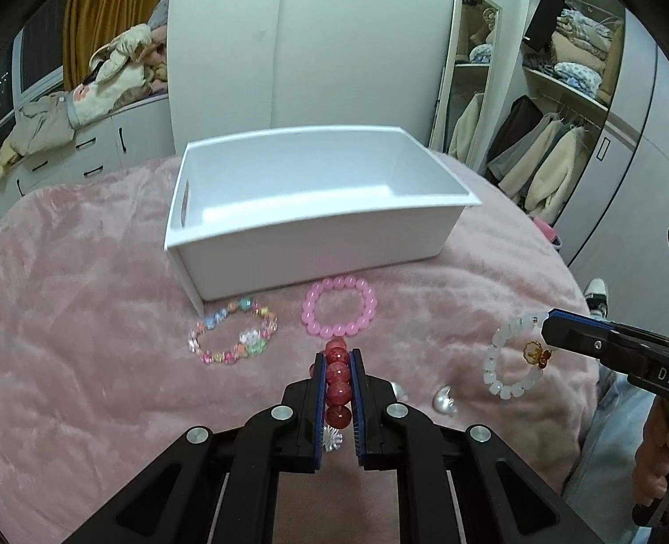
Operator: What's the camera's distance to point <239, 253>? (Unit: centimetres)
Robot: Roughly 20.9 centimeters from the viewpoint.
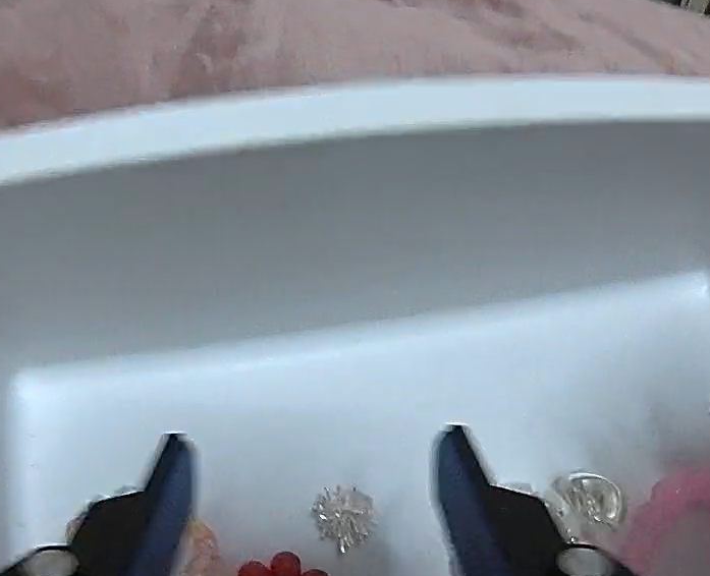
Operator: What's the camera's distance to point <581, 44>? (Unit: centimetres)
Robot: Roughly 31.2 centimeters from the viewpoint.
